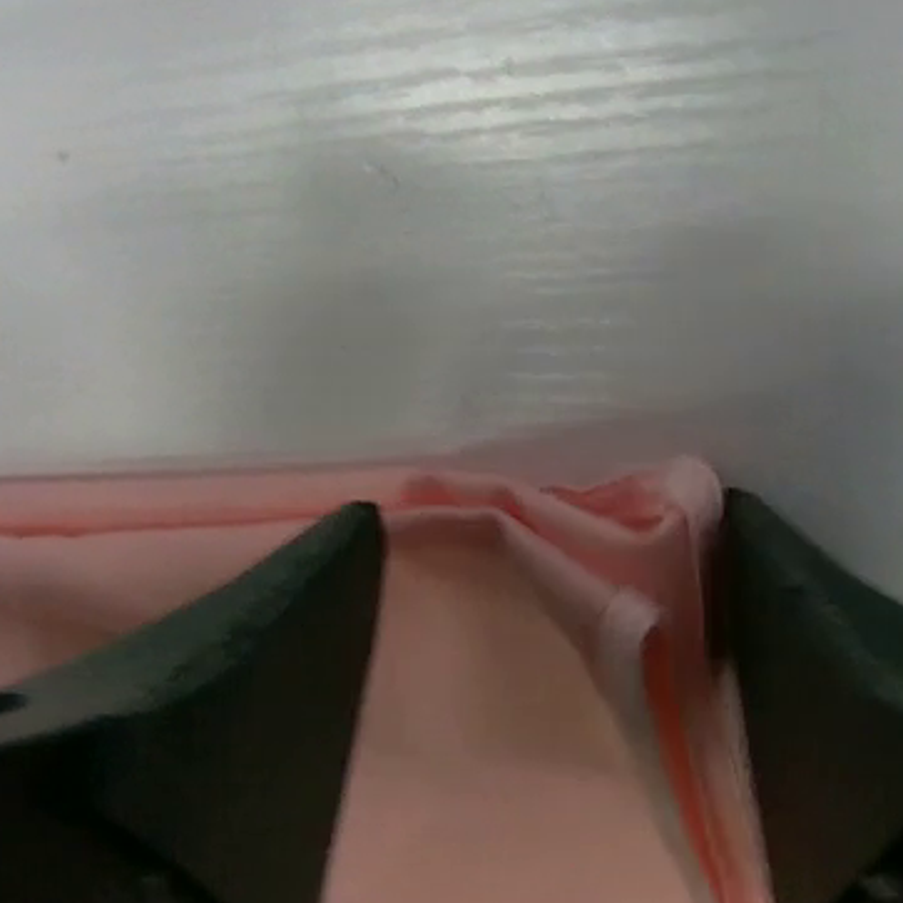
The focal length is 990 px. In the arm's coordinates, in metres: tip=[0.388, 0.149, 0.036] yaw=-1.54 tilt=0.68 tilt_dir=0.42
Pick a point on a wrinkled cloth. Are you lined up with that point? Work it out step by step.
Wrinkled cloth: pixel (548, 822)
Spot straight below the gripper: (550, 519)
Gap right in the image ~ -0.003 m
Gap up in the image ~ -0.055 m
Image right, in the arm's axes = (cos(yaw), sin(yaw)) = (cos(-1.54), sin(-1.54)) = (0.031, -1.000)
Image up, in the arm's axes = (-sin(yaw), cos(yaw)) = (1.000, 0.031)
Move = gap right * image right + gap up * image up = -0.003 * (0.031, -1.000) + (-0.055) * (1.000, 0.031) = (-0.055, 0.001) m
New position = tip + move = (0.388, 0.149) + (-0.055, 0.001) = (0.333, 0.150) m
Length of the move = sqrt((-0.055)**2 + 0.001**2) = 0.055 m
Lined up (within 0.02 m)? 0.055 >= 0.02, so no
